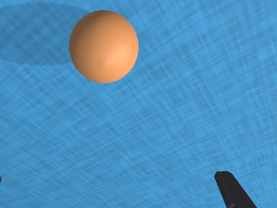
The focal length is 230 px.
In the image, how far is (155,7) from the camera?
0.482 feet

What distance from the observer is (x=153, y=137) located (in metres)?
0.215

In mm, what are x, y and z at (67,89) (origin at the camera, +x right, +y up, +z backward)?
(-54, 11, -174)

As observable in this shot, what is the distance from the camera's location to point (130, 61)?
12.9cm

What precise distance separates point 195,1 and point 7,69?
5.16 inches

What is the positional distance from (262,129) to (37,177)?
226mm

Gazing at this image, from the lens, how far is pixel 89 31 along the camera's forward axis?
11.8cm

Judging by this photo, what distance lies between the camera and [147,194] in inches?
10.82

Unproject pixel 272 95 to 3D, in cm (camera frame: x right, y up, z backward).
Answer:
(10.4, 0.6, -19.9)

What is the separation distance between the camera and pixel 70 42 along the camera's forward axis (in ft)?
0.413

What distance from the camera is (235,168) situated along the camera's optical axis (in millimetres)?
256

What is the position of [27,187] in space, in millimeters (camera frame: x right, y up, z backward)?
(-124, -94, -245)

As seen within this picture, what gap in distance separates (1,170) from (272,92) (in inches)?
10.17

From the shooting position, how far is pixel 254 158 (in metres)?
0.248

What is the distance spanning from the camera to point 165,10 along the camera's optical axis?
14.9cm
